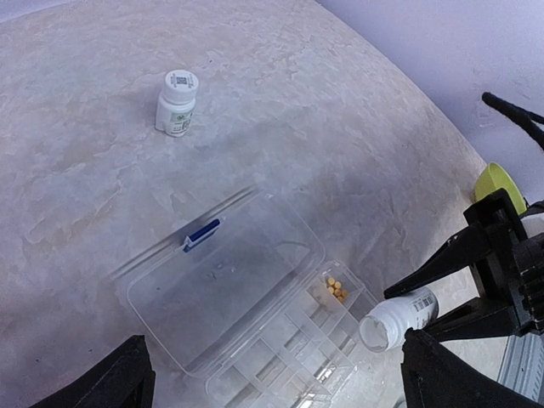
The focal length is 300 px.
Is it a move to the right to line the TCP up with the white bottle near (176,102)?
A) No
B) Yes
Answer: A) No
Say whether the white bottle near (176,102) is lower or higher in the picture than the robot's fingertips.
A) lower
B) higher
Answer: B) higher
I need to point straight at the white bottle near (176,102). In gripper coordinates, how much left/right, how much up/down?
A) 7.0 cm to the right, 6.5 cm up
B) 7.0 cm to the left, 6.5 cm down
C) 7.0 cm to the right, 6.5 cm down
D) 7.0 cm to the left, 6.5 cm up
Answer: D) 7.0 cm to the left, 6.5 cm up
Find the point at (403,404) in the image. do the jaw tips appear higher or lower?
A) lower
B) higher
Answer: B) higher
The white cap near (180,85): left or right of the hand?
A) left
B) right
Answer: A) left
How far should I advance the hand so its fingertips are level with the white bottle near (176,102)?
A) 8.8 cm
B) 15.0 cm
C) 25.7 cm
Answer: B) 15.0 cm
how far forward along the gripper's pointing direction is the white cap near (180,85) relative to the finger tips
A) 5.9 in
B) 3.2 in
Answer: A) 5.9 in
